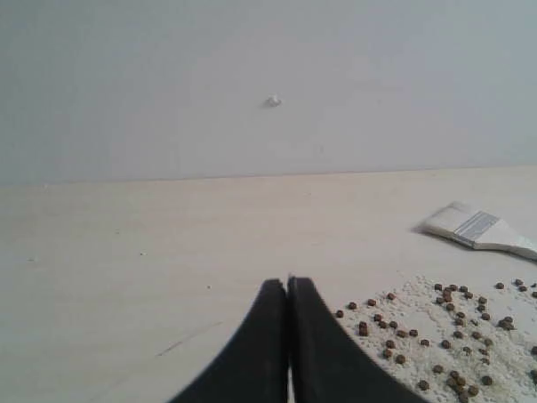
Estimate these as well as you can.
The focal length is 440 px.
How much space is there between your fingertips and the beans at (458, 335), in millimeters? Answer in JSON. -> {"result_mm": 345}
